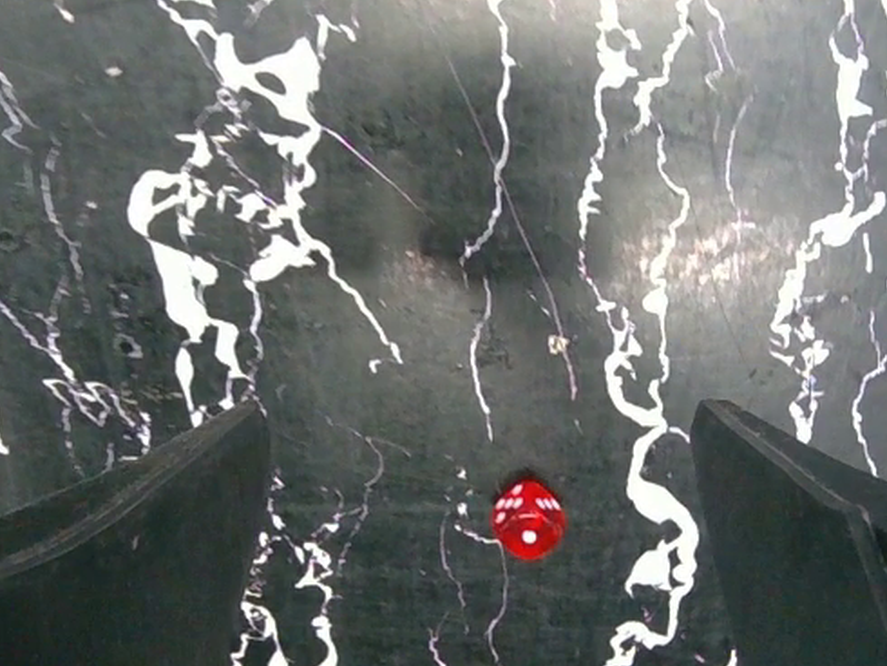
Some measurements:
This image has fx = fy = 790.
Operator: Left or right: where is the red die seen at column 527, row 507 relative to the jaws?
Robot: Right for the red die seen at column 527, row 507.
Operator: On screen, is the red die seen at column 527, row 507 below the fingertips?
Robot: Yes.
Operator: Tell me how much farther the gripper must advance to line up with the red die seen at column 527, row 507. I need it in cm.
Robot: Roughly 3 cm ahead of the tips.
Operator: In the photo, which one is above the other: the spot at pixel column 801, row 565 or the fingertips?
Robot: In the photo, the fingertips are above the spot at pixel column 801, row 565.
